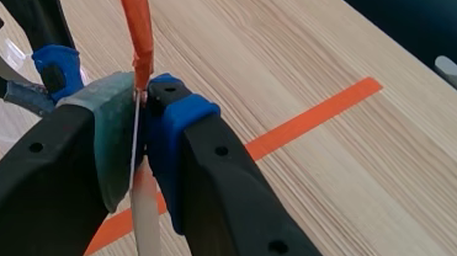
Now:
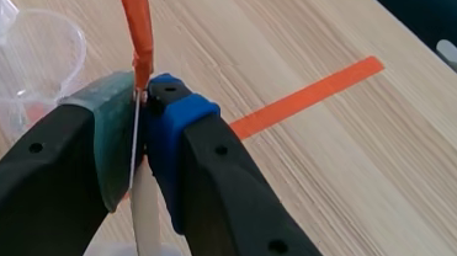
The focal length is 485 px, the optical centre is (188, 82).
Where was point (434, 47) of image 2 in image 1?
[431, 64]
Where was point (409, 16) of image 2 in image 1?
[406, 36]
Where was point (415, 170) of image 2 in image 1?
[419, 187]
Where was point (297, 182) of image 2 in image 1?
[302, 205]
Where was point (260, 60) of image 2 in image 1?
[260, 88]
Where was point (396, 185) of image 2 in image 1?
[401, 202]
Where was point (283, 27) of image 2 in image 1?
[281, 54]
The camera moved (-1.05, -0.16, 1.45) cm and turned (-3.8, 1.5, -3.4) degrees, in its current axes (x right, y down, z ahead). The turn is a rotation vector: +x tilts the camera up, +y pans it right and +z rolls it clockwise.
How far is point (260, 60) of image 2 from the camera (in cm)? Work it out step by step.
In image 1: (260, 88)
Lens distortion: small
With the camera's turn undone = (260, 88) rotated by (3.8, -1.5, 3.4) degrees = (248, 60)
Disparity in x = 248 − 260 = -12 px
Pixels from centre = 248 − 188 = 60 px
Depth = (focal length × move right − pixels from centre × move ahead) ÷ disparity = (485 × (-1.05) − 60 × 1.45) ÷ (-12) = (-509.25 − 87) ÷ (-12) = -596.25 ÷ (-12) = 49.7 cm
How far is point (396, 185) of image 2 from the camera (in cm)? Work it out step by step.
In image 1: (401, 202)
Lens distortion: small
With the camera's turn undone = (401, 202) rotated by (3.8, -1.5, 3.4) degrees = (377, 179)
Disparity in x = 377 − 396 = -19 px
Pixels from centre = 377 − 188 = 189 px
Depth = (focal length × move right − pixels from centre × move ahead) ÷ disparity = (485 × (-1.05) − 189 × 1.45) ÷ (-19) = (-509.25 − 274.05) ÷ (-19) = -783.3 ÷ (-19) = 41.2 cm
